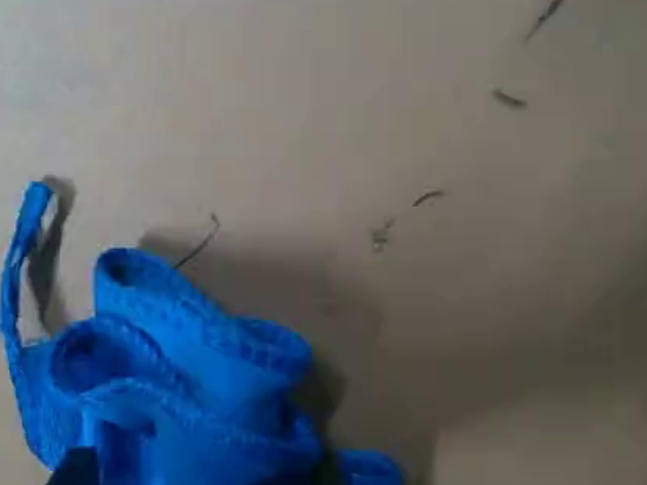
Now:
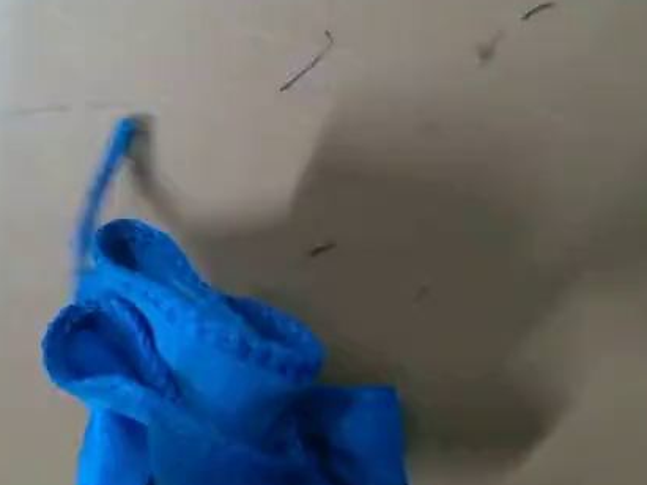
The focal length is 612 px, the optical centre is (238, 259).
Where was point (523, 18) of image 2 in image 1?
[413, 204]
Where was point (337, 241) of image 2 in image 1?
hidden
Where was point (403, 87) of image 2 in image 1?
[297, 270]
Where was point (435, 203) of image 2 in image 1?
[340, 386]
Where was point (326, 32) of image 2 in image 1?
[212, 215]
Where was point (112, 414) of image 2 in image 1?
moved
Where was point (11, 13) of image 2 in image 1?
out of view
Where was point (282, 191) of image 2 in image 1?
hidden
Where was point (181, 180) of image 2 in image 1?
hidden
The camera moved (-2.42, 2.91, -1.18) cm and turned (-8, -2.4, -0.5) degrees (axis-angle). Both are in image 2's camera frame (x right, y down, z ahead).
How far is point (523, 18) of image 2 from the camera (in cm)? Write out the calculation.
Match in image 1: (413, 204)
Lens distortion: small
Without the rotation = (413, 204) rotated by (8, 2.4, 0.5) degrees = (446, 117)
Shift in y = 117 - 18 = 99 px
Pixels from centre = 117 - 259 = -142 px
Depth = (focal length × move down - pixels from centre × move ahead) / shift = (612 × 2.91 - (-142) × (-1.18)) / 99 = (1780.92 - 167.56) / 99 = 1613.36 / 99 = 16.3 cm
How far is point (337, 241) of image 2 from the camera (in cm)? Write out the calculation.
Match in image 1: hidden, so can't triangulate
Depth by eye ≈ 19.7 cm
